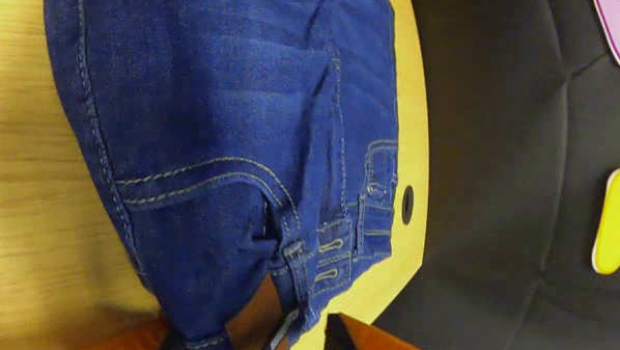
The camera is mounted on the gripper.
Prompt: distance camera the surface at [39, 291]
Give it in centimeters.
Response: 7.8 cm.

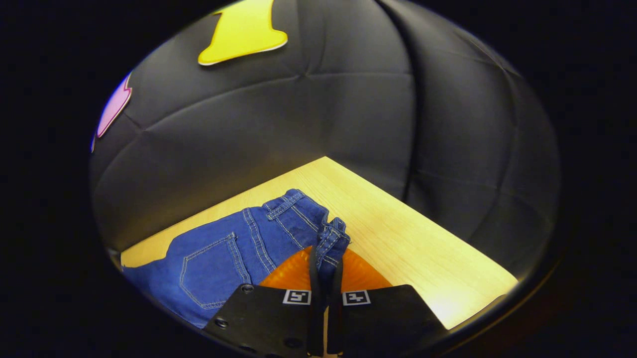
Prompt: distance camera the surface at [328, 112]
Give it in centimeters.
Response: 28.2 cm.

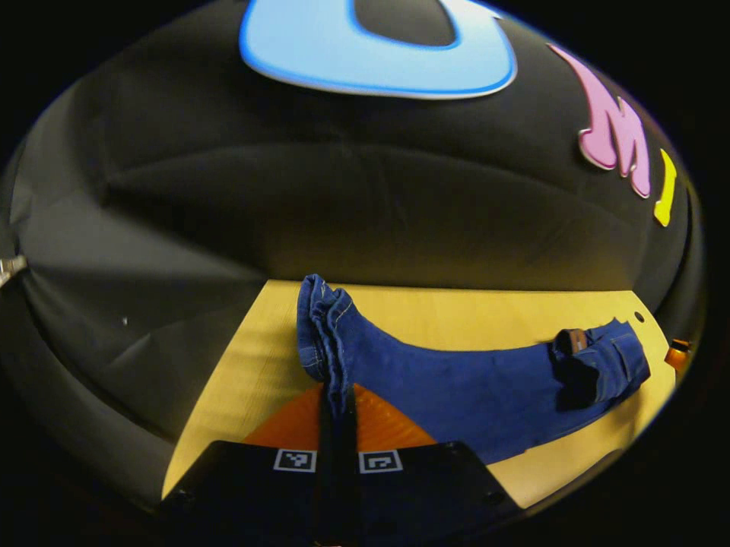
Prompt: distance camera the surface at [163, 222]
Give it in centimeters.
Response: 26.0 cm.

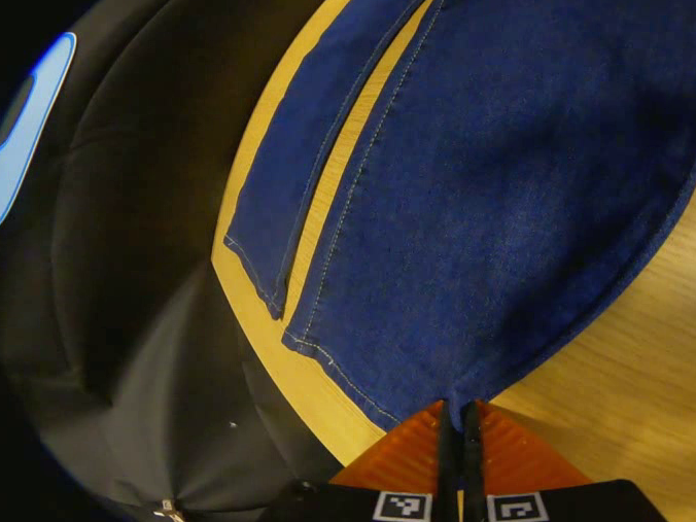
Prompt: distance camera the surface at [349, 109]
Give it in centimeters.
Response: 24.1 cm.

